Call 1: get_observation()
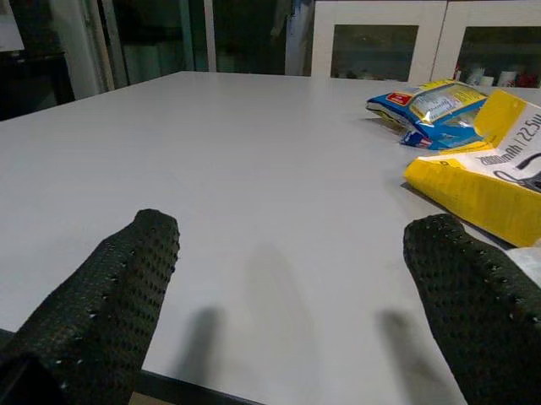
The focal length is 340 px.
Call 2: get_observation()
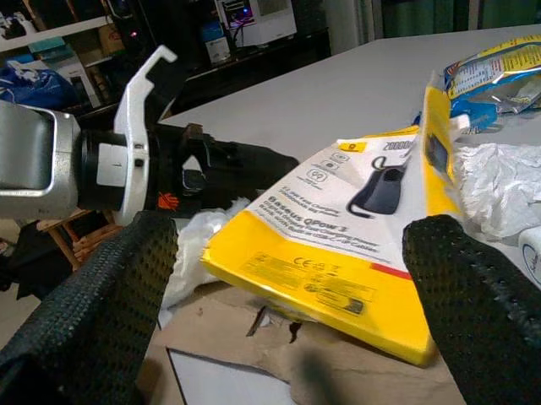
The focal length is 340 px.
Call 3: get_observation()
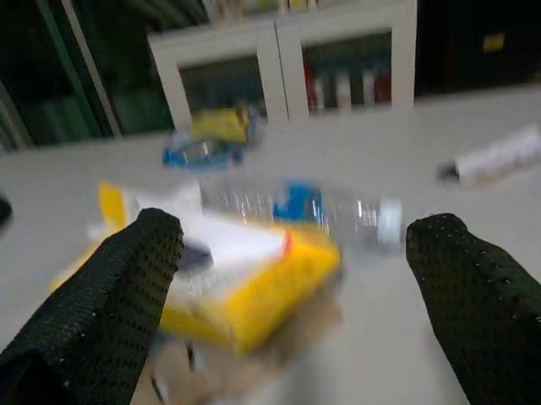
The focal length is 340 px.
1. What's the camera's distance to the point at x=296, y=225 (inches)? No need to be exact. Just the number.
10
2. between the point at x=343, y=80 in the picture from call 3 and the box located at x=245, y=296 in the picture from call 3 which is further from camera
point at x=343, y=80 in the picture from call 3
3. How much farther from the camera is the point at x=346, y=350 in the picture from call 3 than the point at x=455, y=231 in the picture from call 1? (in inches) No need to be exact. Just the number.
4
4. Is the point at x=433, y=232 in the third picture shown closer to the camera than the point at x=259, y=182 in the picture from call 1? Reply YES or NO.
YES
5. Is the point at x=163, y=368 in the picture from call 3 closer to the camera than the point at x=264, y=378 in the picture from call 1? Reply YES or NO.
NO
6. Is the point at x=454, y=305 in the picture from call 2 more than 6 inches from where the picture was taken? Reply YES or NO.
NO
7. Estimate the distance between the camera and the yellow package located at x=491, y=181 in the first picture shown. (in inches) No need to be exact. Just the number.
8
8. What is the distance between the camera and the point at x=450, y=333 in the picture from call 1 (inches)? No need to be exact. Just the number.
3
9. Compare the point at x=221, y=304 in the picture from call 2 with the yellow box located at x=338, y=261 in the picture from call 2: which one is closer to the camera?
yellow box located at x=338, y=261 in the picture from call 2
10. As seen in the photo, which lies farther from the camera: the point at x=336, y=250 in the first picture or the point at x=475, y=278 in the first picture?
point at x=336, y=250 in the first picture
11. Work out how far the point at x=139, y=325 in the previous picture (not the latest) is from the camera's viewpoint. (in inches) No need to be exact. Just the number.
3
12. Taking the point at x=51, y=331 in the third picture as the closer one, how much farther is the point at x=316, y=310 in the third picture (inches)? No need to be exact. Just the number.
6
